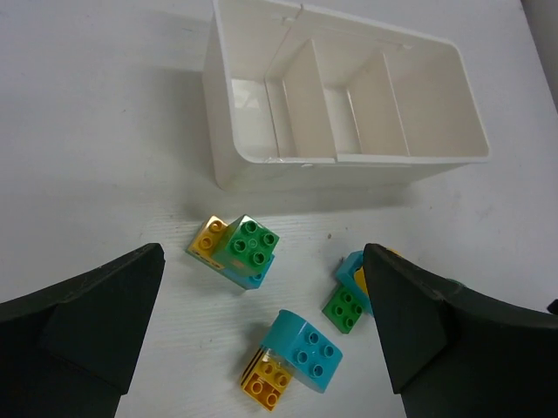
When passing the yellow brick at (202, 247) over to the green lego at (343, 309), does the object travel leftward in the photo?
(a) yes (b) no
(b) no

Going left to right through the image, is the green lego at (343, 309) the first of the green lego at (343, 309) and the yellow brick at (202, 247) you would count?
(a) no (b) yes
(a) no

